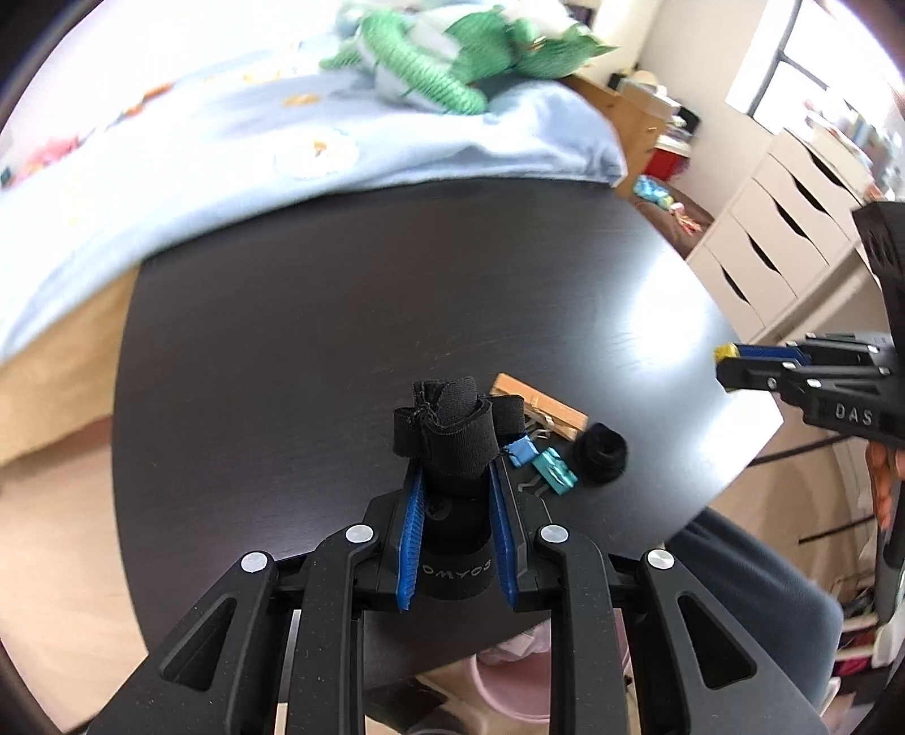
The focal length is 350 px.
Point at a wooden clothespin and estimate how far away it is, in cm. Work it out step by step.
Location: (544, 409)
Edge pixels: (494, 383), (582, 430)
Apparent span = √((582 − 494)² + (430 − 383)²) = 100 px
Real span ≈ 6.2 cm
Depth = focal length × real span ÷ apparent span = 350 × 6.2 ÷ 100 = 21.7 cm
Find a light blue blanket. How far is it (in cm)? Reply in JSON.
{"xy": [249, 136], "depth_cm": 29.8}
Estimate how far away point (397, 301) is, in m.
0.244
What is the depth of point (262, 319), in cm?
21.9
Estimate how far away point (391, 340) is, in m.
0.227
